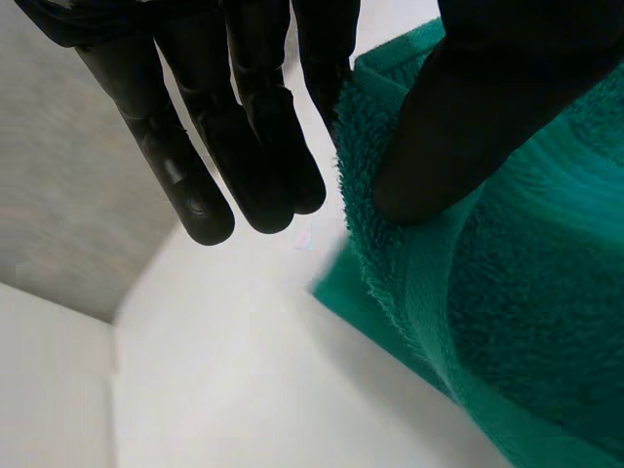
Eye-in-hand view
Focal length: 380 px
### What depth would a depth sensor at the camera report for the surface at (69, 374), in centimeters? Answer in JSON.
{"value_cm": 47.2}

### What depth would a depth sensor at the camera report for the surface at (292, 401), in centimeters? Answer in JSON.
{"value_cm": 26.2}

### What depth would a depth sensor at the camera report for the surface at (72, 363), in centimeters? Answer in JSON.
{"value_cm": 49.4}

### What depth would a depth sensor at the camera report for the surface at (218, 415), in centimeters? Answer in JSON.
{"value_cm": 30.6}

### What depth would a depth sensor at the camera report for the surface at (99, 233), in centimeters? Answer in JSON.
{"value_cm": 61.5}

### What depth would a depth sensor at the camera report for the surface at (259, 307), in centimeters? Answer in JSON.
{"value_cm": 34.0}

